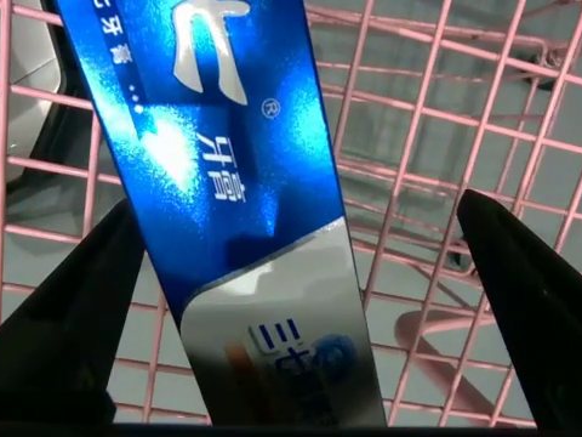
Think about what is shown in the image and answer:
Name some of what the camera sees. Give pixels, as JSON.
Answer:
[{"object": "blue toothpaste box", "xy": [226, 182]}]

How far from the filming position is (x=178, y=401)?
0.789 meters

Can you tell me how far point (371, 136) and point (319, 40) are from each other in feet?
0.631

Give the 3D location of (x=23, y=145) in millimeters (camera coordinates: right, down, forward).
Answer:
(-338, -92, 482)

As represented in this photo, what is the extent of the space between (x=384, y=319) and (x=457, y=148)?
14.32 inches

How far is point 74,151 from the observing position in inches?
24.33

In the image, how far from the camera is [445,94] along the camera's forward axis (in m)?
0.723

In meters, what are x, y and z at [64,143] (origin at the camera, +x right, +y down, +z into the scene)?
(-0.359, -0.117, 0.609)

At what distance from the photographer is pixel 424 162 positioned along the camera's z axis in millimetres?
757

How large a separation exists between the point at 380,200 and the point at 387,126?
0.138m

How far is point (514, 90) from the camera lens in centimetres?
71.9

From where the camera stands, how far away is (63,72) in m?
0.460

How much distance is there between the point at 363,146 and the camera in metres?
0.750

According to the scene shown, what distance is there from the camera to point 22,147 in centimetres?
48.2

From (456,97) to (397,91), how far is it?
4.30 inches
